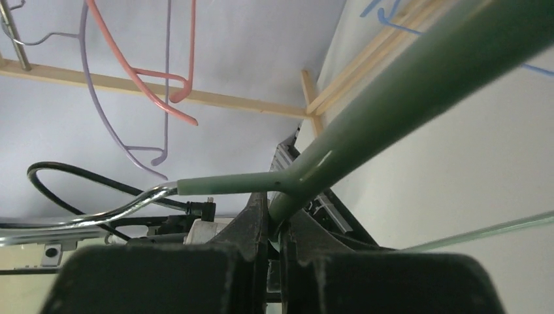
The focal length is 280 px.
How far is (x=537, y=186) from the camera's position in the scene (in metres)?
0.32

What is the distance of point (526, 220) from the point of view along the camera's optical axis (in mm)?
329

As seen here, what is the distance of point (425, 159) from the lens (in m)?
0.44

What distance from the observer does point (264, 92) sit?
760mm

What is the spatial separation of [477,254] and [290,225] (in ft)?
1.31

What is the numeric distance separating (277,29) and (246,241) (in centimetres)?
68.7

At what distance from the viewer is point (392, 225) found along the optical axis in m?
0.49

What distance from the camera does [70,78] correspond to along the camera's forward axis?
0.46m

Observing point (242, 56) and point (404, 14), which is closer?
point (404, 14)

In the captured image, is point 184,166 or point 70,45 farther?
point 184,166

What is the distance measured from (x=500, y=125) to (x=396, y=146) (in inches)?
6.26

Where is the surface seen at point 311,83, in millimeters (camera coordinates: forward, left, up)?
(730, -83, 191)

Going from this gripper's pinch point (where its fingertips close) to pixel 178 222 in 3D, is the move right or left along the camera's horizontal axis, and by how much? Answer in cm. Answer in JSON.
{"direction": "left", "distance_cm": 11.8}

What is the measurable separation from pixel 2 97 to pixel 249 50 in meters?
0.53

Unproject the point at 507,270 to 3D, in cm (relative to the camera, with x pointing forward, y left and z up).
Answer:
(34.3, -28.1, -13.9)

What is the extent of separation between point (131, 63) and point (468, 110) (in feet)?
2.09

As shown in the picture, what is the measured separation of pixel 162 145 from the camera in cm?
73.6

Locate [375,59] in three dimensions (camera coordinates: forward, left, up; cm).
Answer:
(53.0, -18.3, 18.5)

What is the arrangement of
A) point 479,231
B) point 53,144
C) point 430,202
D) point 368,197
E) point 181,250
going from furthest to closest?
point 53,144 → point 368,197 → point 430,202 → point 479,231 → point 181,250

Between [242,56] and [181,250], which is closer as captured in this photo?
[181,250]

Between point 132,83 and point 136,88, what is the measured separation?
14mm

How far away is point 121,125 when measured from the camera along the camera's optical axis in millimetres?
673

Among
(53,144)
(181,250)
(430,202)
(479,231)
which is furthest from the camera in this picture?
(53,144)

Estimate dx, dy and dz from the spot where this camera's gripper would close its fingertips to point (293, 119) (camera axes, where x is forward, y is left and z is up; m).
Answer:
(0.683, -0.044, 0.128)

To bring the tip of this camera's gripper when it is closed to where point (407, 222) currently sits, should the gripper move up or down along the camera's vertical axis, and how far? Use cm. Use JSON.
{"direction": "down", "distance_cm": 9.2}

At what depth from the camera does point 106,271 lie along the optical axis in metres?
0.03

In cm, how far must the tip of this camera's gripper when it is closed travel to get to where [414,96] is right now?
10.7
